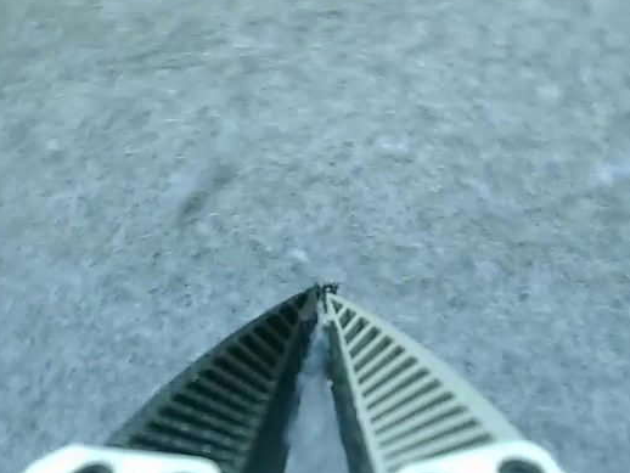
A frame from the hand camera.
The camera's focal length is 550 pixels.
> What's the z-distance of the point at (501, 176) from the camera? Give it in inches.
About 6.4 in
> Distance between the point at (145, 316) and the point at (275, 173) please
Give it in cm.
About 7.0 cm
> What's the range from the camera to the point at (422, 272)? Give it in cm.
About 16.7 cm
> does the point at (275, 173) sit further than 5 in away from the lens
Yes
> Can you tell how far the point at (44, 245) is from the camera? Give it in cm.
About 22.4 cm
